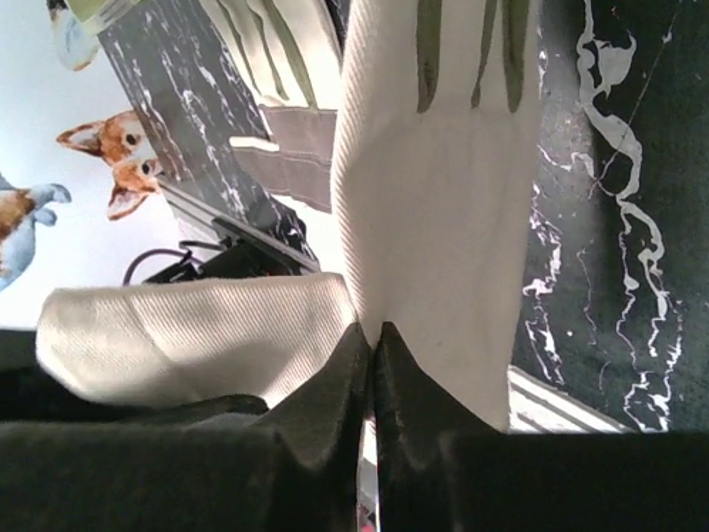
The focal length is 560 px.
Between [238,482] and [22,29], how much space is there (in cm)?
87.0

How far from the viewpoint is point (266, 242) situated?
62.2 centimetres

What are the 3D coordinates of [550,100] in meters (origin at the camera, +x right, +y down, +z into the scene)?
(0.080, -0.068, 0.224)

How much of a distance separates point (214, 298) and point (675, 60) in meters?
0.164

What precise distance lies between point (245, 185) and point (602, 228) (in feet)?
1.342

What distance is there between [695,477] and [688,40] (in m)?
0.184

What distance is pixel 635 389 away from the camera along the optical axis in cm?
27.6

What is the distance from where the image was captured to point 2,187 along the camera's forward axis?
0.765 metres

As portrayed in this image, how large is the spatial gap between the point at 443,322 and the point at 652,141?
106 mm

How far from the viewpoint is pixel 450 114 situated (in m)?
0.160

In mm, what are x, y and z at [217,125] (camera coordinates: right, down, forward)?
(-133, -137, 550)

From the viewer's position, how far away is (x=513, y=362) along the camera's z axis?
1.161ft

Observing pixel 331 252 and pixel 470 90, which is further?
pixel 331 252

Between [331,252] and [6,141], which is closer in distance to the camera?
[331,252]

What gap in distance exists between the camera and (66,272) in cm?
84.7

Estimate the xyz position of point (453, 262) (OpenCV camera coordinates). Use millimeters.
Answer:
(31, -1, 174)

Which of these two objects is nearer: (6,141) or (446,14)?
(446,14)

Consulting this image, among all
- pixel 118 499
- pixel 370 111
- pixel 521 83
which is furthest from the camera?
pixel 521 83

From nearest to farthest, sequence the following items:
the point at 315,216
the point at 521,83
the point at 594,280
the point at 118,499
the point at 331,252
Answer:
the point at 118,499 → the point at 521,83 → the point at 594,280 → the point at 315,216 → the point at 331,252

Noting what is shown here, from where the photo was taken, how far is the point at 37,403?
171mm

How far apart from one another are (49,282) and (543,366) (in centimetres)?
75.7

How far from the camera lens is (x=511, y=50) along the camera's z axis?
0.587 feet

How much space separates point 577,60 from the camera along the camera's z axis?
0.673 feet
